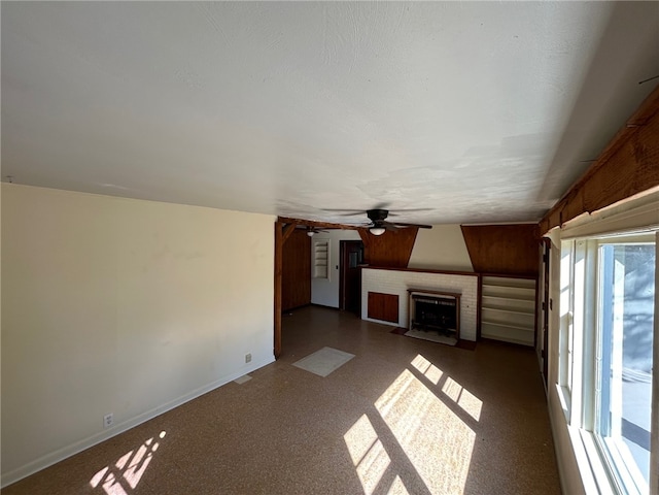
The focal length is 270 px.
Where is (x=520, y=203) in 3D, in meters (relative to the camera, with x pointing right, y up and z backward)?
(1.86, 0.43, -2.63)

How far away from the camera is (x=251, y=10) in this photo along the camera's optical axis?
0.49 meters

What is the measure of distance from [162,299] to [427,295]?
187 inches

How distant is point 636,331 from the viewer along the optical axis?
1354mm

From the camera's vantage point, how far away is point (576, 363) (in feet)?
6.62

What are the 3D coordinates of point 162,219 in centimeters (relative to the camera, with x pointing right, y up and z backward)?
(-178, 30, -287)

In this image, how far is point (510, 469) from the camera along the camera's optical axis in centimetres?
221

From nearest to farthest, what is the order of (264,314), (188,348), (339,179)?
(339,179)
(188,348)
(264,314)

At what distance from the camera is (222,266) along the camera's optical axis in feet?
11.4

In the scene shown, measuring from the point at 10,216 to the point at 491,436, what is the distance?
4.47 meters

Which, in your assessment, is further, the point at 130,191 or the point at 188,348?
the point at 188,348

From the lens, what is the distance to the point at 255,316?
3.92 metres

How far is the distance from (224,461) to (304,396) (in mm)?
1116

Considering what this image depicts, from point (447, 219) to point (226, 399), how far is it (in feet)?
13.3

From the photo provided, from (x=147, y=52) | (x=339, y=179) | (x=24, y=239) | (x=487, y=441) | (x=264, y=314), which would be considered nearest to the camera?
(x=147, y=52)

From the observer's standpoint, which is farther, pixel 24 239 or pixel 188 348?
pixel 188 348

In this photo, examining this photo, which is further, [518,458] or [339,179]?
[518,458]

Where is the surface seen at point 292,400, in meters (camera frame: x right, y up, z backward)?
(-0.43, -1.78, -3.14)

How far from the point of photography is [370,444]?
8.13ft

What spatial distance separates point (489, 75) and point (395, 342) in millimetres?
4984

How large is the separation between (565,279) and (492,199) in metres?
0.96

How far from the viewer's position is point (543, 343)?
371 centimetres

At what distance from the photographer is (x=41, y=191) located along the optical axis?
2.13m
